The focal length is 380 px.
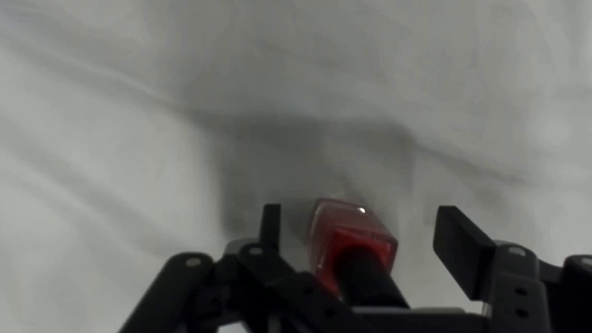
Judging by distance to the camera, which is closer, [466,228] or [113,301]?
[466,228]

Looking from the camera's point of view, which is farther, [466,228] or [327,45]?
[327,45]

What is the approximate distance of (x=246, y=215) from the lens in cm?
18.0

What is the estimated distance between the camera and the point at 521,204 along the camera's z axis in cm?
18.4

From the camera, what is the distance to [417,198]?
0.596 feet

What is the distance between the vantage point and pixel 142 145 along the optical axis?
6.77 inches

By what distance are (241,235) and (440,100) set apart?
11.1 centimetres

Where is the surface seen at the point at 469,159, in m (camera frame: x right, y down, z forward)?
(0.081, -0.003, 0.179)

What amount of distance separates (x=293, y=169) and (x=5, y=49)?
13.4 cm

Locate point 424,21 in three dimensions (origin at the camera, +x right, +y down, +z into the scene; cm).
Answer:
(5.5, -6.3, 16.7)

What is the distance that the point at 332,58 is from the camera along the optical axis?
168 mm

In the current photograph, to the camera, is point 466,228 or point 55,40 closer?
point 466,228

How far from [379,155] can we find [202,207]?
8.6 centimetres

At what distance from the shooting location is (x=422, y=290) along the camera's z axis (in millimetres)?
191

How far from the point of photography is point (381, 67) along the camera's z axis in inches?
6.69

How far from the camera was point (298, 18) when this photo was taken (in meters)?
0.165

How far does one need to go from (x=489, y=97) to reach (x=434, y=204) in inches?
2.15
